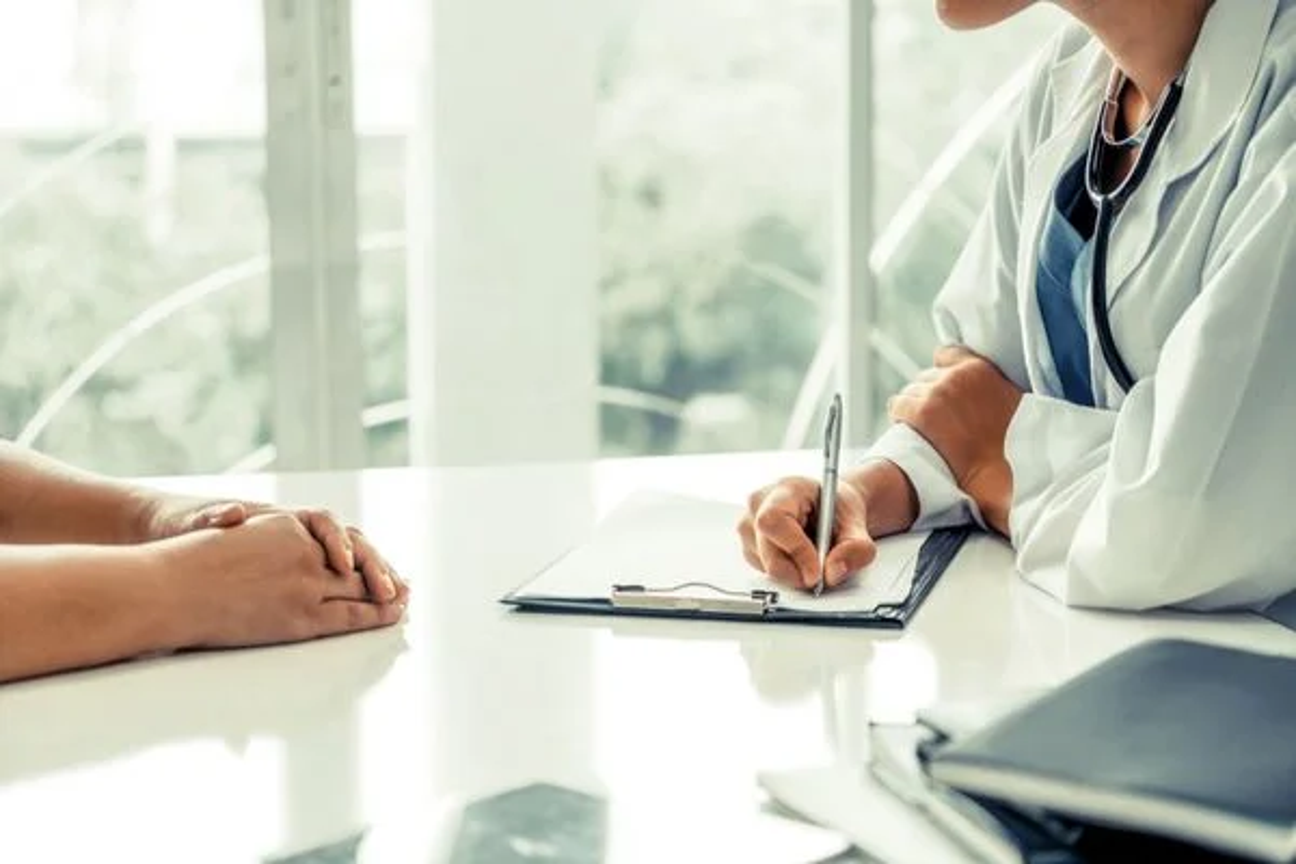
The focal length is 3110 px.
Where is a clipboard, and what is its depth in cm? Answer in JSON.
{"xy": [722, 575], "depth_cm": 196.8}
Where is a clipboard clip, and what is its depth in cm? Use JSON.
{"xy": [694, 601], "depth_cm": 190.2}
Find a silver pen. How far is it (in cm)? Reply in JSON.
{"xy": [828, 484], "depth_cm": 199.5}
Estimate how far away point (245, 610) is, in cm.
182.8
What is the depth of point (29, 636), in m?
1.75
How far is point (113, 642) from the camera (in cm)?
177.6
